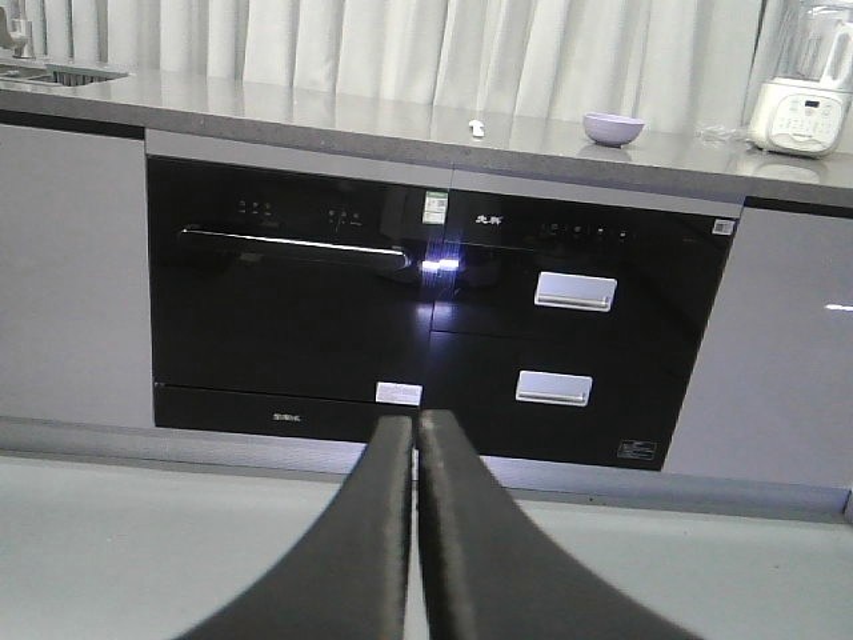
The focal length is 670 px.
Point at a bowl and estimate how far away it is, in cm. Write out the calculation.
Location: (615, 127)
Edges: (584, 127), (638, 134)
Size in the image = √((638 − 584)² + (134 − 127)²) = 54 px
True size ≈ 11.2 cm
Depth = focal length × true size / size in the image = 670 × 11.2 / 54 = 139.0 cm
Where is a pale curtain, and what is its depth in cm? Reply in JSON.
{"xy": [399, 42], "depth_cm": 178.8}
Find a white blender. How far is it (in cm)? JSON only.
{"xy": [800, 92], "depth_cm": 160.4}
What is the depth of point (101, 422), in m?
1.50
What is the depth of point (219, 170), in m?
1.28
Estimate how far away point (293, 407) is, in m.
1.50
